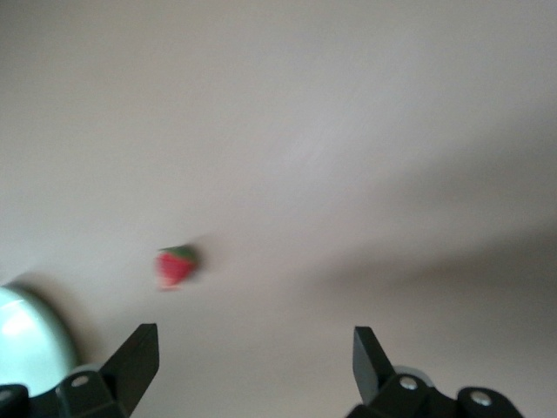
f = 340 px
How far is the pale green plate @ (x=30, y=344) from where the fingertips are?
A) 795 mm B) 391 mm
B
